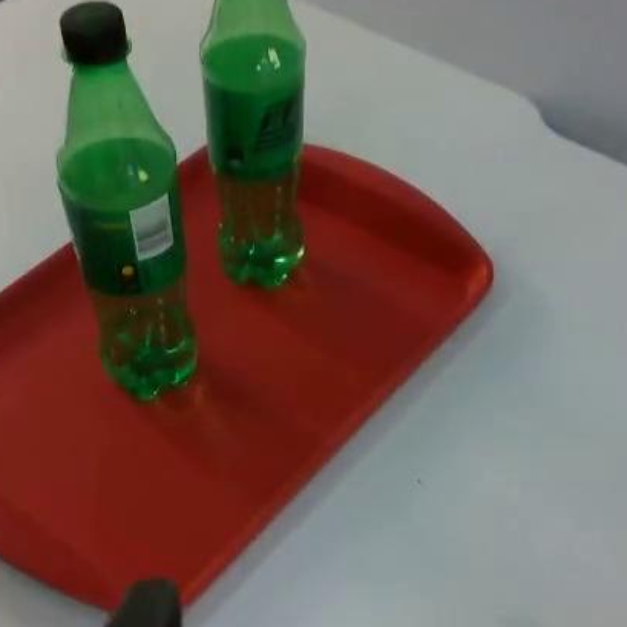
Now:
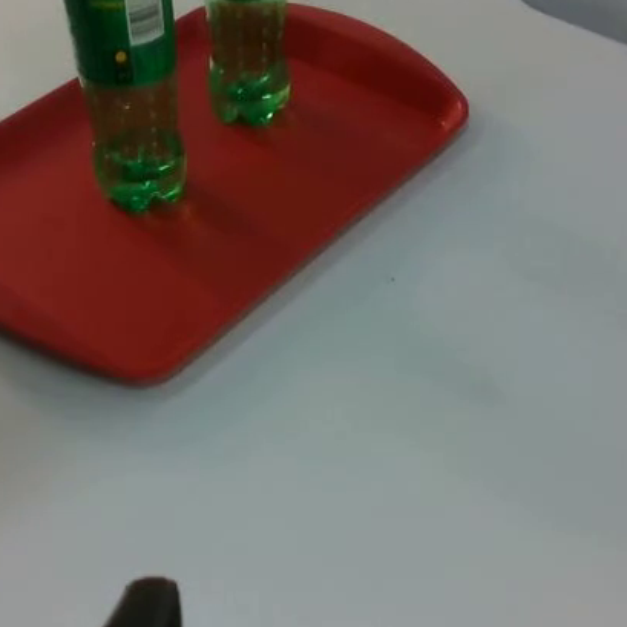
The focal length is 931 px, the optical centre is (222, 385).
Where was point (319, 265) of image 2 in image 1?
[342, 464]
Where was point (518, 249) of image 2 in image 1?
[553, 442]
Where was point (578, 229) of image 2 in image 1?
[616, 416]
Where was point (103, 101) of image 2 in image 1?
[109, 304]
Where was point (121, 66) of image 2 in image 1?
[128, 279]
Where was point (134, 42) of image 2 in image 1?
[141, 257]
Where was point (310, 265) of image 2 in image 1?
[332, 464]
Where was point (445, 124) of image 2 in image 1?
[470, 288]
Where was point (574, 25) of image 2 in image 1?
[599, 153]
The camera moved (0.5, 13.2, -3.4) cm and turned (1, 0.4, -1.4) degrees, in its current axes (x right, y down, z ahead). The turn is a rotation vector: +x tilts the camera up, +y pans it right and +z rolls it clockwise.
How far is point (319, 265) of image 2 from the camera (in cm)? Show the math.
Same point in image 1: (342, 464)
Lens distortion: small
With the camera's turn undone = (342, 464) rotated by (-1, -0.4, 1.4) degrees = (333, 483)
Parallax in y = 483 - 265 = 218 px
Pixels from centre = 483 - 385 = 98 px
Depth = (focal length · move down - pixels from centre · move ahead) / parallax = (931 · 13.2 - 98 · (-3.4)) / 218 = (12289.2 - (-333.2)) / 218 = 12622.4 / 218 = 57.9 cm
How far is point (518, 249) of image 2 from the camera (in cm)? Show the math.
Same point in image 1: (553, 442)
Lens distortion: small
With the camera's turn undone = (553, 442) rotated by (-1, -0.4, 1.4) degrees = (544, 466)
Parallax in y = 466 - 249 = 217 px
Pixels from centre = 466 - 385 = 81 px
Depth = (focal length · move down - pixels from centre · move ahead) / parallax = (931 · 13.2 - 81 · (-3.4)) / 217 = (12289.2 - (-275.4)) / 217 = 12564.6 / 217 = 57.9 cm
